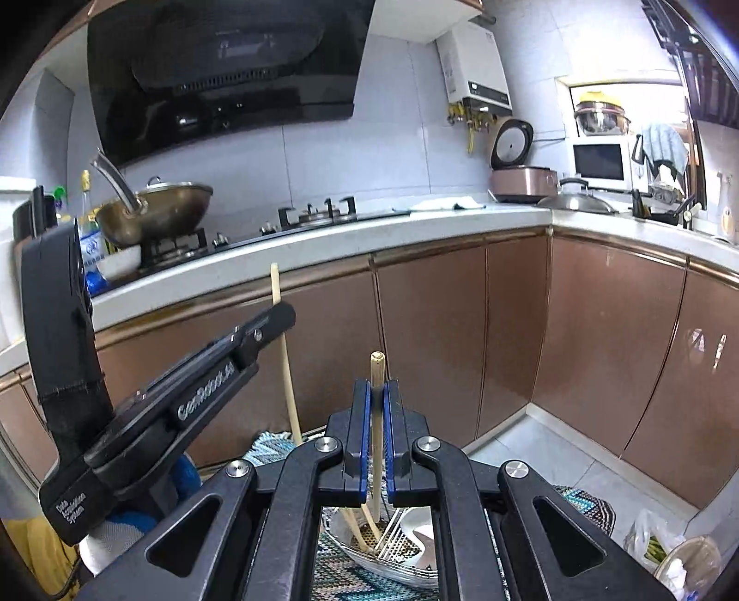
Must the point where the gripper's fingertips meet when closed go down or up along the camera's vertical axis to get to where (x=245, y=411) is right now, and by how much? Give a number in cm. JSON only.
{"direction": "down", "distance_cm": 14.5}

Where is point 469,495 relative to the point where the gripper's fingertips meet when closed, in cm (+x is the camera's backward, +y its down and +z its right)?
(7.5, 0.6, 2.1)

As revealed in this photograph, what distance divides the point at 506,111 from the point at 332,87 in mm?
882

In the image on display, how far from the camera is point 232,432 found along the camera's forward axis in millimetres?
472

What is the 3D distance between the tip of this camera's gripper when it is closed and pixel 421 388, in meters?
0.55

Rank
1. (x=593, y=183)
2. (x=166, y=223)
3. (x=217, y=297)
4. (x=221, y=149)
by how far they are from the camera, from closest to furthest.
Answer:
(x=217, y=297)
(x=166, y=223)
(x=221, y=149)
(x=593, y=183)

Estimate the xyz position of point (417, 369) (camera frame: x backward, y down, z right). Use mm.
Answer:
(-629, 123, 93)

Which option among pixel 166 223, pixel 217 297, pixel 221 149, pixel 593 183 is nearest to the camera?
pixel 217 297

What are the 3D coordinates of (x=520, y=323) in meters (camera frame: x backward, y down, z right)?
(-0.774, 0.027, 0.432)

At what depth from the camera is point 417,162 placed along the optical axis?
107.4 cm

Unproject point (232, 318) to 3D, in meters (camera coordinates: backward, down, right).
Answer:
(-0.415, 0.006, -0.230)

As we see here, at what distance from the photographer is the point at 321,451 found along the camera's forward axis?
7.4 centimetres

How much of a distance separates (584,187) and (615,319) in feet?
1.54

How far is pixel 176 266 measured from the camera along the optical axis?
1.352ft

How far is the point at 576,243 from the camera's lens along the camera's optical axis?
2.148 feet

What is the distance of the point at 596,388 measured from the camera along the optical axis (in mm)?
682

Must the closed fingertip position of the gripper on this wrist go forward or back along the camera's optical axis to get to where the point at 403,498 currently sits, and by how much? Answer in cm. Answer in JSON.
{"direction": "back", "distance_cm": 6.5}

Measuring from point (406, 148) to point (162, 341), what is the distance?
1.10m

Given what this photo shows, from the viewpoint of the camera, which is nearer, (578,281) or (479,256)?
(479,256)

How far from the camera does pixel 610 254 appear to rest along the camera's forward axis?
0.56 meters

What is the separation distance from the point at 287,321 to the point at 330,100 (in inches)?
37.36

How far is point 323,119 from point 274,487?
3.530 feet

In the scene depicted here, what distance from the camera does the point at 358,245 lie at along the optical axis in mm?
471

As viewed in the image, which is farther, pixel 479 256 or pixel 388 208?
pixel 388 208

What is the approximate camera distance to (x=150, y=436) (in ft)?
0.20

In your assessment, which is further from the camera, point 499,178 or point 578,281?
point 499,178

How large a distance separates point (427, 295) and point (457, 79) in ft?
3.60
